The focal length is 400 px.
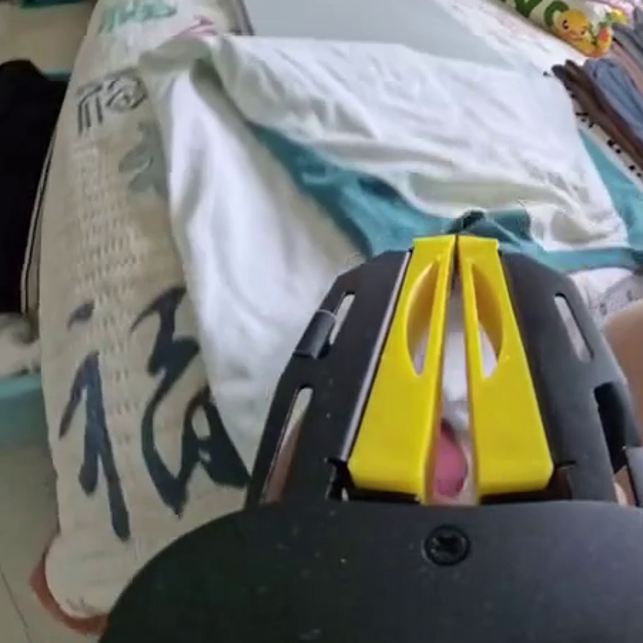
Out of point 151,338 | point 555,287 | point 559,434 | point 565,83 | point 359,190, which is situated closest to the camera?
point 559,434

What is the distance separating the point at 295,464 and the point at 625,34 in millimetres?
933

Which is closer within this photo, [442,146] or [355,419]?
[355,419]

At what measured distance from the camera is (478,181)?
0.288 metres

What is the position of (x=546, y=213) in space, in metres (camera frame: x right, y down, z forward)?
(0.183, -0.086, 0.283)

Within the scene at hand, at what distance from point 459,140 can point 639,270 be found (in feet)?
0.724

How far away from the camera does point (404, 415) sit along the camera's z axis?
0.246ft

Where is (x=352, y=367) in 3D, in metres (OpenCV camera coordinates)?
(0.006, 0.010, 0.085)

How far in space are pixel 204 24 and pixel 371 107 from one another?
0.796 ft

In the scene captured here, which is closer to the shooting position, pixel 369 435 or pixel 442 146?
pixel 369 435

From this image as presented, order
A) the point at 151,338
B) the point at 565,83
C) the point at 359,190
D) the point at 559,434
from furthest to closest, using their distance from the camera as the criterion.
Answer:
the point at 565,83, the point at 359,190, the point at 151,338, the point at 559,434

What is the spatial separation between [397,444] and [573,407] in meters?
0.034

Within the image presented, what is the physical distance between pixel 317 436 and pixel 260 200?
0.683 feet

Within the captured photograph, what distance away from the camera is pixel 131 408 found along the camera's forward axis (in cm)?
18.6

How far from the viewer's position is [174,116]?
251 millimetres

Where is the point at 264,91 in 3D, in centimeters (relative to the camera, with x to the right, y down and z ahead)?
(-5.4, -17.1, 28.2)

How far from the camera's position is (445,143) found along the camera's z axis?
0.995 feet

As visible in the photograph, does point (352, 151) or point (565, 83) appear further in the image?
point (565, 83)

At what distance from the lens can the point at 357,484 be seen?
70 millimetres

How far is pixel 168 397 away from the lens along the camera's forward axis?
0.189 metres

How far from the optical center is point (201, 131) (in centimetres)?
25.8

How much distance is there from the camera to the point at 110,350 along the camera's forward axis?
200 millimetres

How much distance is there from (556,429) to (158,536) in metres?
0.174
